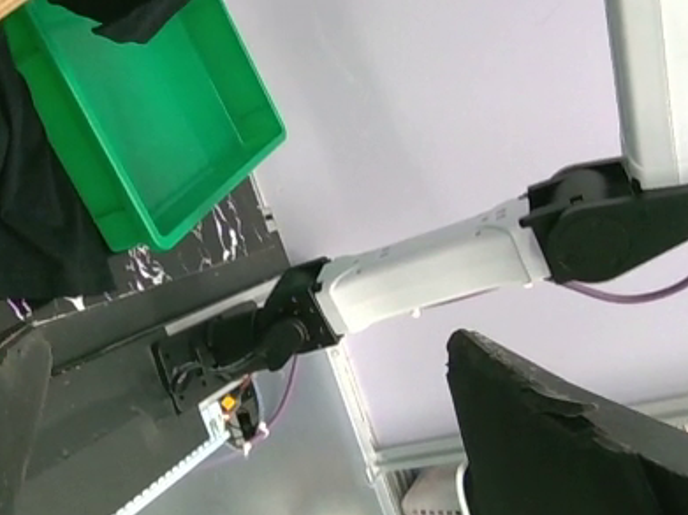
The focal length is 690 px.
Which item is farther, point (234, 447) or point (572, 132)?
point (572, 132)

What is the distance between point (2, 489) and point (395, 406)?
35.69 inches

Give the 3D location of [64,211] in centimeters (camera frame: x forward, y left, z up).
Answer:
(54.0, 23.0, 3.8)

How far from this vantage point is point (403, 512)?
999mm

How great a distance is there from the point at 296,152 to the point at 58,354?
1.744 feet

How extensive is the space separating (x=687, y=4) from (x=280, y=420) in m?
0.562

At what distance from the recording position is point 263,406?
2.499ft

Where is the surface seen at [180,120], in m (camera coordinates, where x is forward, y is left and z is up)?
(0.778, 0.190, 0.160)

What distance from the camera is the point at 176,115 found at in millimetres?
774

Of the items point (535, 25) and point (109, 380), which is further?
point (535, 25)

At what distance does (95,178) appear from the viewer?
0.560 meters

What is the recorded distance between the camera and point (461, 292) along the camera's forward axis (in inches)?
23.11

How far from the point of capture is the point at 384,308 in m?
0.613

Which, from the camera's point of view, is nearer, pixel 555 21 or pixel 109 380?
pixel 109 380

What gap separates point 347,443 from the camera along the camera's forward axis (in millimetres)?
928

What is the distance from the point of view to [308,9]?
3.071 ft

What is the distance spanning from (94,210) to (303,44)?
0.479m

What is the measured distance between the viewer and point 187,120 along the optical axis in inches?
31.13

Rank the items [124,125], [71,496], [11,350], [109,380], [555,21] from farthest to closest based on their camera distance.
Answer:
[555,21] > [124,125] > [109,380] > [71,496] > [11,350]

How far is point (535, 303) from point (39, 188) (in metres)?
0.629

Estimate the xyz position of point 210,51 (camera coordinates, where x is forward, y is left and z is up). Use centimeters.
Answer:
(87.1, 17.3, 26.8)

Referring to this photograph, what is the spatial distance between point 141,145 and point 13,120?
23.2cm

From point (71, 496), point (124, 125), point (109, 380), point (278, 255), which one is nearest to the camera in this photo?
point (71, 496)
